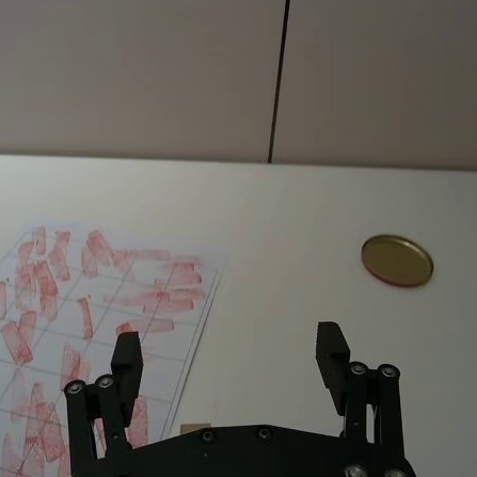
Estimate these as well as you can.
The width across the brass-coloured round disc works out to 6 cm.
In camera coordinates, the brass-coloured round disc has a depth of 39 cm.
